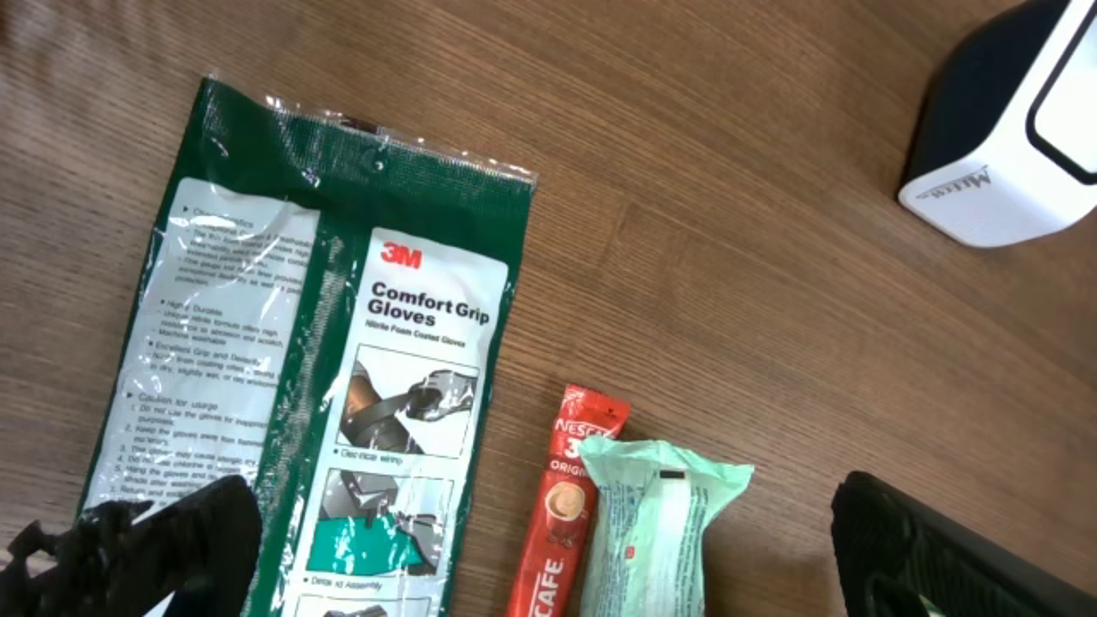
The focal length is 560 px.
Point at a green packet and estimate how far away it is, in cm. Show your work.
Location: (329, 275)
Endpoints: (130, 320), (483, 413)
Span in pixels = sqrt((483 - 130)^2 + (413 - 320)^2) = 365 px
Physical span ≈ 13.2 cm
Depth = focal length * physical span / span in pixels = 560 * 13.2 / 365 = 20.3 cm
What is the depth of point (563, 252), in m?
0.261
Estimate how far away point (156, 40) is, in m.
0.209
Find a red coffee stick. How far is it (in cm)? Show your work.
Location: (592, 412)
Endpoints: (537, 499), (591, 516)
Span in pixels = sqrt((591 - 537)^2 + (516 - 499)^2) = 57 px
Physical span ≈ 2.5 cm
Depth = focal length * physical span / span in pixels = 560 * 2.5 / 57 = 24.6 cm
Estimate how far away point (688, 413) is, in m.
0.281
